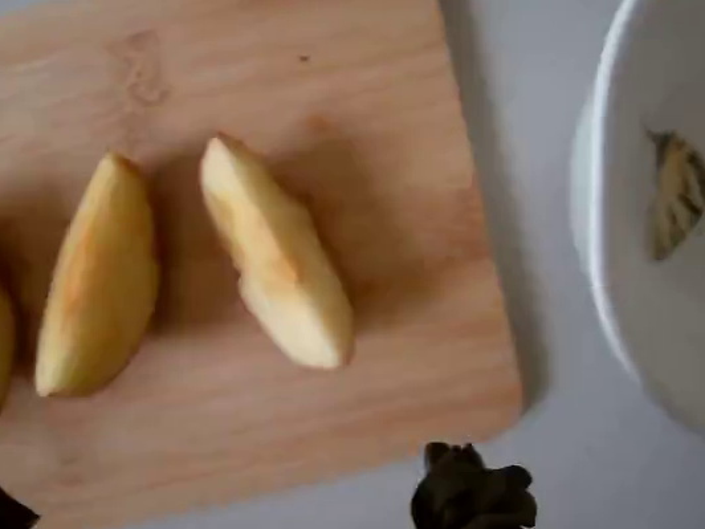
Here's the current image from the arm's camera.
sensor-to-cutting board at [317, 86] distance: 6.9 in
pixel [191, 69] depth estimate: 6.8 in
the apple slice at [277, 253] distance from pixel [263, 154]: 1.9 in
